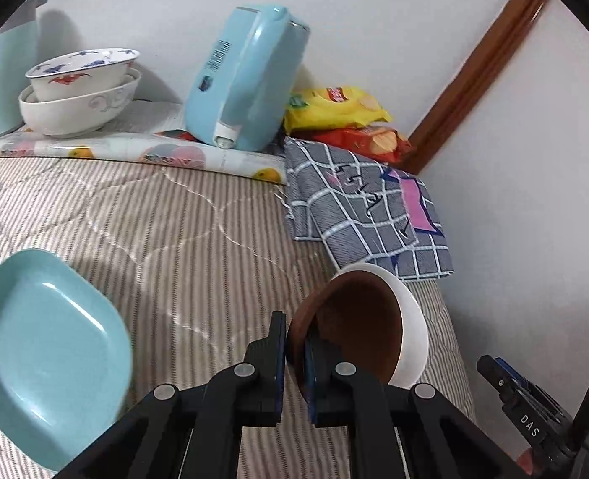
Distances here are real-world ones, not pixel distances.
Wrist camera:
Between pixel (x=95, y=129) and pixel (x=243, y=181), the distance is 22.4 cm.
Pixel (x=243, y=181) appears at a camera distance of 32.2 cm.
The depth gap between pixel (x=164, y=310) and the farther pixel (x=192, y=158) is 8.9 cm.
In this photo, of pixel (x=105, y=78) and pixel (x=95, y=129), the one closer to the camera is pixel (x=105, y=78).
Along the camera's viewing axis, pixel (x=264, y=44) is 19.7 cm out.
